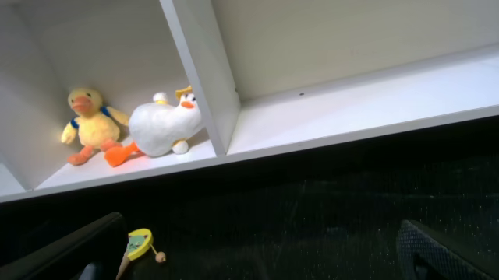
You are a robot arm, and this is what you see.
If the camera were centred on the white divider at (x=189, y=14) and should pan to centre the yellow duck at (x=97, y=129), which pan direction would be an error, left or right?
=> right
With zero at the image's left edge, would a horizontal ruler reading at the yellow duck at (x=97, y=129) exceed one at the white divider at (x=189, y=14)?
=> no
